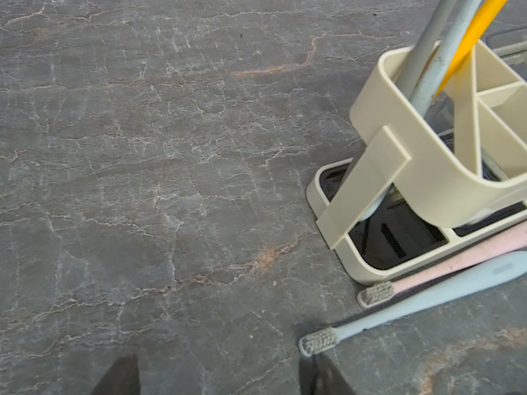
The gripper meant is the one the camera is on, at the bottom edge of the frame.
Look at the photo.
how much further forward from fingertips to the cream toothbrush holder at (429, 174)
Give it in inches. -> 3.0 in.
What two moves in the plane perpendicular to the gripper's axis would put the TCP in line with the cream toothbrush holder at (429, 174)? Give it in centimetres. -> Right by 9.5 cm, up by 2.0 cm.
